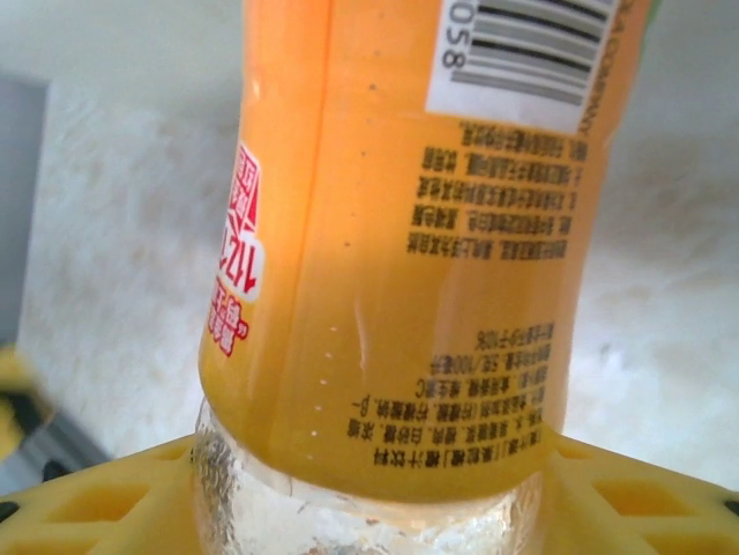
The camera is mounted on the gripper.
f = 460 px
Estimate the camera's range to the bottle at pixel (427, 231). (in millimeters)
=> It's roughly 48 millimeters from the lens.
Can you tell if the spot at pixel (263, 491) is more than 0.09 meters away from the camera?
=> No
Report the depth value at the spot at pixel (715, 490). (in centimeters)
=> The spot at pixel (715, 490) sits about 6.6 centimeters away.
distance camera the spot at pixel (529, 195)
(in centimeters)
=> 5.1 centimeters, roughly.
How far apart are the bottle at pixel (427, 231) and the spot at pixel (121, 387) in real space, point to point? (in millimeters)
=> I get 452 millimeters.
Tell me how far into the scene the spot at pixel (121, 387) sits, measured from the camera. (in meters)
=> Approximately 0.419 meters.
